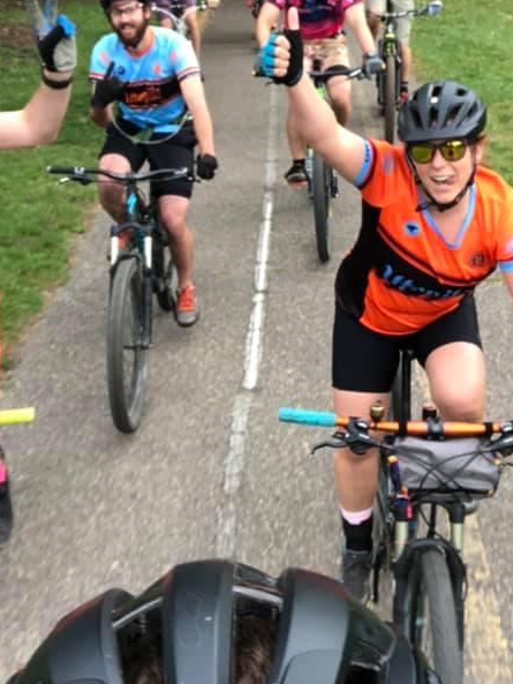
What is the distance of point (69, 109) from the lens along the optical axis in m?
10.4

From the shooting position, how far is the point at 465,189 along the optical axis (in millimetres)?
2682

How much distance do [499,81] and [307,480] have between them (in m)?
8.26

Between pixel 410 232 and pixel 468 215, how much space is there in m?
0.20

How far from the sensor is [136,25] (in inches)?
185

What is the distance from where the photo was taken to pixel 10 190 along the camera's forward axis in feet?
27.1

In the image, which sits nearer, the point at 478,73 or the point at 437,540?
the point at 437,540

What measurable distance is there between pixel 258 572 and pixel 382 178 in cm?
158

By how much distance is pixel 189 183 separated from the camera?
517 centimetres

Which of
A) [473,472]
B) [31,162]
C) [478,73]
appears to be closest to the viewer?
[473,472]

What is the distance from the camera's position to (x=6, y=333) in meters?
5.75

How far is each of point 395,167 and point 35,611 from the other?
2.27 metres

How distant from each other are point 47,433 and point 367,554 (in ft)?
6.98

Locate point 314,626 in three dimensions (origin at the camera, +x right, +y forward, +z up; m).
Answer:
(0.10, 1.48, -0.48)

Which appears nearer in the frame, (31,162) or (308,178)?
(308,178)

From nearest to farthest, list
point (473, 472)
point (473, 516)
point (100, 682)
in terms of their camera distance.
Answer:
point (100, 682)
point (473, 472)
point (473, 516)

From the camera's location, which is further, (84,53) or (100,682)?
(84,53)

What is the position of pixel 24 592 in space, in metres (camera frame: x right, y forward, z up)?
(-0.96, 3.66, -1.03)

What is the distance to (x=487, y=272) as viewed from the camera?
2.86 meters

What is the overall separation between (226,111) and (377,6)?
2.37m

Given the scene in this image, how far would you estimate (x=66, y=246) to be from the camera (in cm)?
710

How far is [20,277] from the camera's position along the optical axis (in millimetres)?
6538

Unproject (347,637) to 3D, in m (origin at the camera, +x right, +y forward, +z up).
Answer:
(0.16, 1.50, -0.50)
